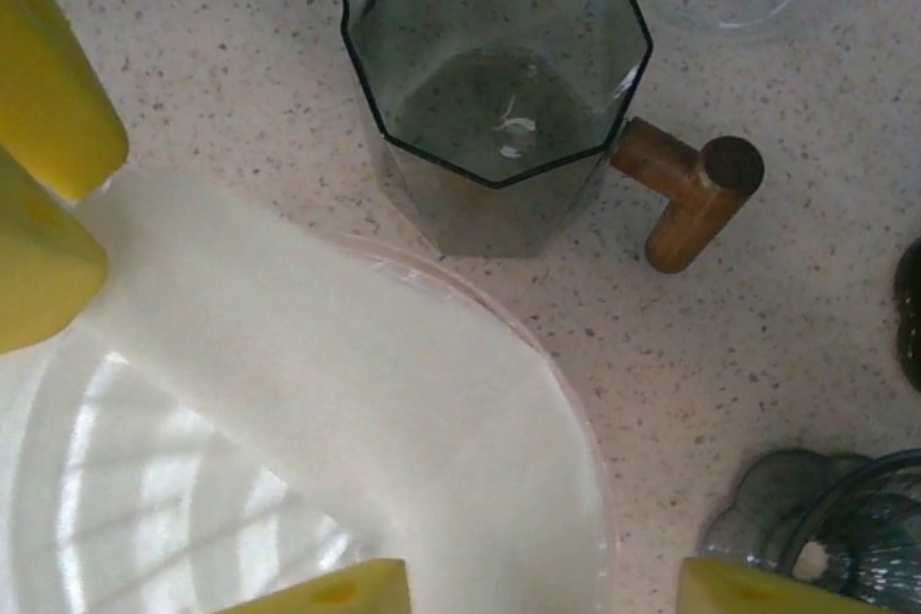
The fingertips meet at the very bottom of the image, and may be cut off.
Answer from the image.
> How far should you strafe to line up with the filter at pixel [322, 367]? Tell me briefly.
3.6 cm left or so.
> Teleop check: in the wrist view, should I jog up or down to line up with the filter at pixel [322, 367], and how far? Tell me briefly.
Just 1.9 cm up.
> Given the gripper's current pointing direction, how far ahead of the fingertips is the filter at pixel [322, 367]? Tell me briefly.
The filter at pixel [322, 367]: 2.9 cm.
